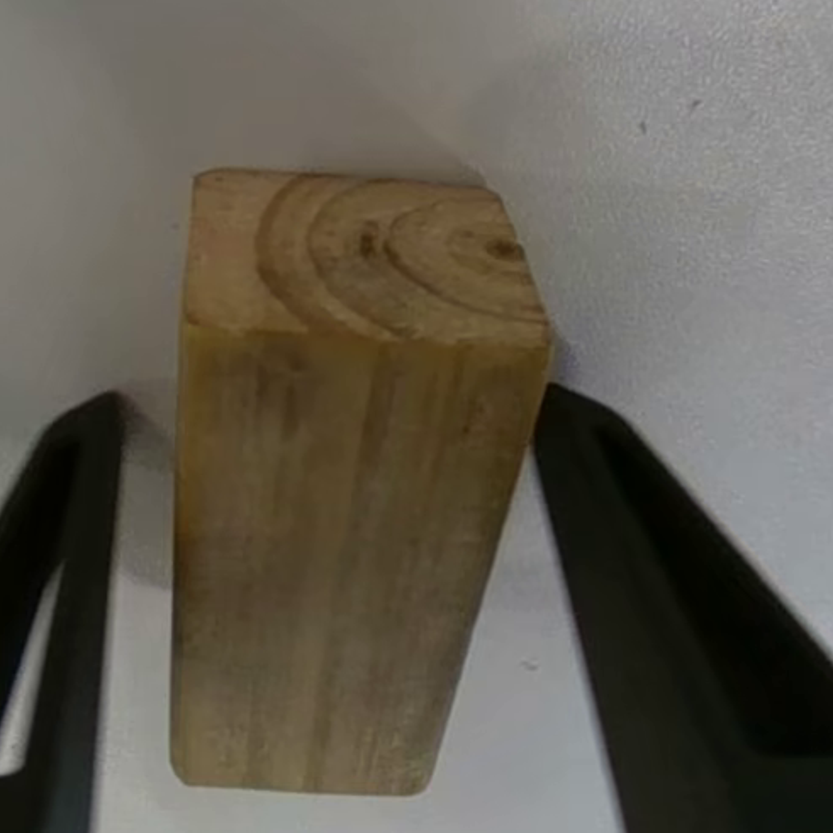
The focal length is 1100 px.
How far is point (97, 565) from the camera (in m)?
0.108
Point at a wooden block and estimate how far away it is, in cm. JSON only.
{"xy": [367, 333], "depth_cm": 9.1}
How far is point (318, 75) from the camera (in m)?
0.101
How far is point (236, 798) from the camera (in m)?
0.173
